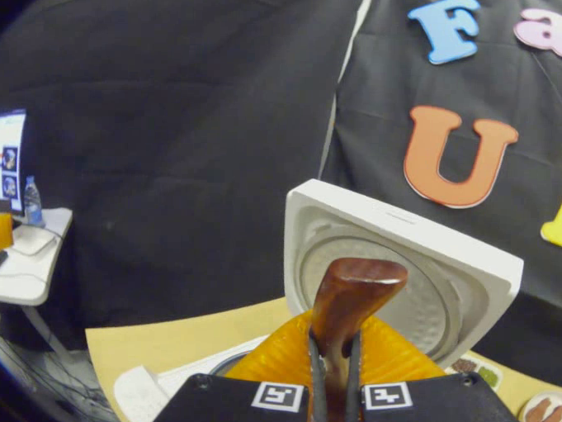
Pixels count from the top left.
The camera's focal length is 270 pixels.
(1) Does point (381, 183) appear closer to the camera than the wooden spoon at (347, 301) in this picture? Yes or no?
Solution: no
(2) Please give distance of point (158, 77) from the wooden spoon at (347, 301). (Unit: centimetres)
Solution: 100.4 cm
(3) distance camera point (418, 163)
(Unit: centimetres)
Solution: 68.1 cm
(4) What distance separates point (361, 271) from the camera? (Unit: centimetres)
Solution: 9.0 cm
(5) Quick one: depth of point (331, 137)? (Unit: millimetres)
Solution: 859 mm
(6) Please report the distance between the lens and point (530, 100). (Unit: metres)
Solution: 0.404 m
